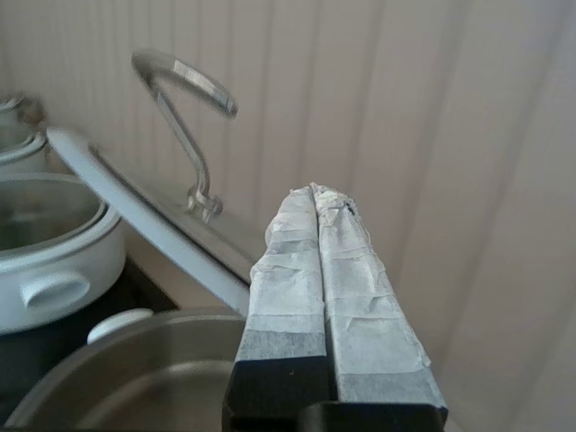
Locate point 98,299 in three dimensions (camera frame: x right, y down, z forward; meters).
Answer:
(-0.285, 0.125, 0.601)

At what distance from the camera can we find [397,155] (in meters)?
0.373

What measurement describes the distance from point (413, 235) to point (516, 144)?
0.386 ft

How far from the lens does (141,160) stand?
2.431ft

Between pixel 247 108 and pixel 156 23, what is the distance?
236mm

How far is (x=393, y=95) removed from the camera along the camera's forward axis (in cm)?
36.3

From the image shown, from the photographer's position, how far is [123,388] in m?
0.422

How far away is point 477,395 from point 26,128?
100.5 centimetres

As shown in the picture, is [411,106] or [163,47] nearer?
[411,106]

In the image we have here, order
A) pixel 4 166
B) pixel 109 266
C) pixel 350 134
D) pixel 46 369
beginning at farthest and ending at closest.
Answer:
1. pixel 4 166
2. pixel 109 266
3. pixel 46 369
4. pixel 350 134

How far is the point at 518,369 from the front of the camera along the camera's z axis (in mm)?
340

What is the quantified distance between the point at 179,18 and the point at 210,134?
0.164 m

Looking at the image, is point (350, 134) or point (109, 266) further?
point (109, 266)

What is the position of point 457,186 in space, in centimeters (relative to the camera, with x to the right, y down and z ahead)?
(14.2, -2.5, 34.1)

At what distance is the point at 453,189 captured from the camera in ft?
1.127

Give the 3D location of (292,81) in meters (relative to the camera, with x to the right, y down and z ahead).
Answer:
(0.005, -0.146, 0.441)

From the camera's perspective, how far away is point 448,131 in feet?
1.102

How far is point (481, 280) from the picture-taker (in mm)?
345

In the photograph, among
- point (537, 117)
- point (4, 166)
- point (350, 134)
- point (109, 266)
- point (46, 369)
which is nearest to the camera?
point (537, 117)

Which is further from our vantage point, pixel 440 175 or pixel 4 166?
pixel 4 166

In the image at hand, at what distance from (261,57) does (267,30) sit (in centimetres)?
3.0

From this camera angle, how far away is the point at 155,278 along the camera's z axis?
65.4cm

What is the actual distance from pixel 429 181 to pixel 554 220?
100mm
